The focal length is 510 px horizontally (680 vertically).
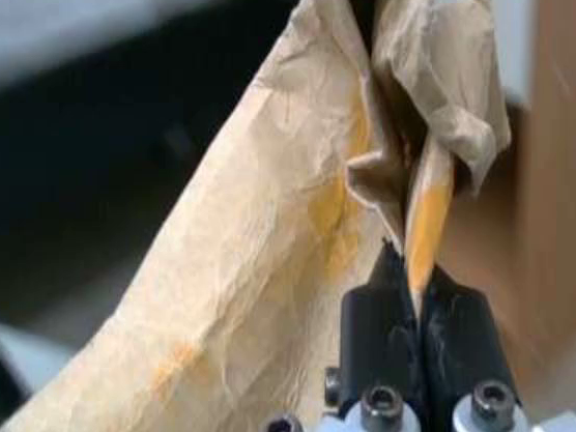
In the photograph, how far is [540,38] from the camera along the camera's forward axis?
1.385 ft

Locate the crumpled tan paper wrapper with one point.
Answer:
(254,286)

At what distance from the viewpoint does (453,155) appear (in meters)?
0.121

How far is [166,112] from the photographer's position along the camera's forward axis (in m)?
0.783

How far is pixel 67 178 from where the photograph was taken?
0.741 meters

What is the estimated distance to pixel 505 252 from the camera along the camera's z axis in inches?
25.64

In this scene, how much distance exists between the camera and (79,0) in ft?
2.076

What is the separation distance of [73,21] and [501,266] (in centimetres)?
57.2

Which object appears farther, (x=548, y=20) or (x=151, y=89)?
(x=151, y=89)

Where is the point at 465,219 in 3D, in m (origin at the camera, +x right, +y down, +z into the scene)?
(0.265, 0.003, 0.725)

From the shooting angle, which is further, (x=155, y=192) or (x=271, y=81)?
(x=155, y=192)

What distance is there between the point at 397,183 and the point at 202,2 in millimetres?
634

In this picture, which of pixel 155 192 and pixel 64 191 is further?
pixel 155 192

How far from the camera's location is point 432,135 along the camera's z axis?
121mm

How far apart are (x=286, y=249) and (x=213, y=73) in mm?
682

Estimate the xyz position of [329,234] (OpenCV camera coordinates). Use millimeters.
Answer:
(13, 5, 153)

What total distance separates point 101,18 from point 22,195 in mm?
213

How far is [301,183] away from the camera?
0.155 metres
